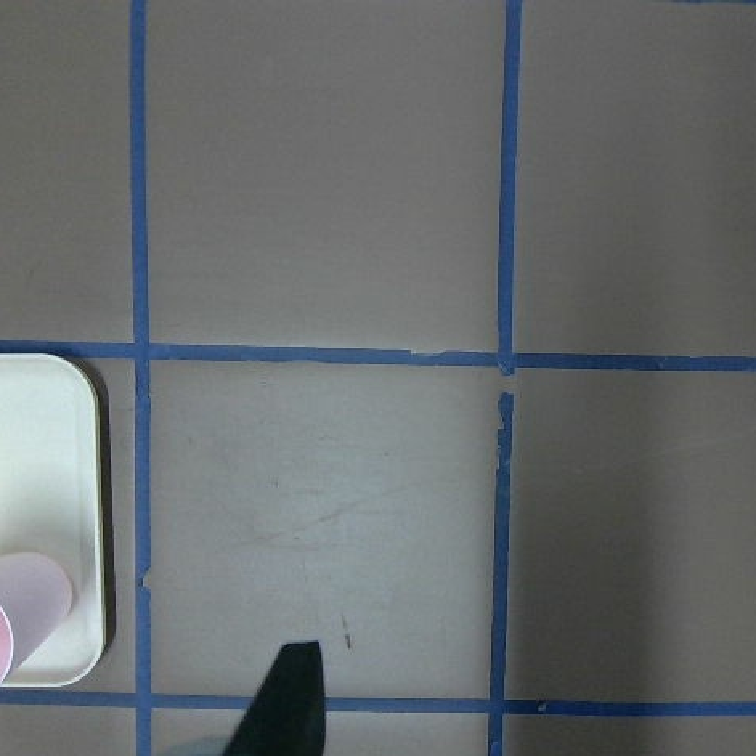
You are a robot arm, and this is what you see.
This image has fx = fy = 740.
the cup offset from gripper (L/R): Left 29.3 centimetres.
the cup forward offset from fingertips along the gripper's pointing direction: 27.2 centimetres.
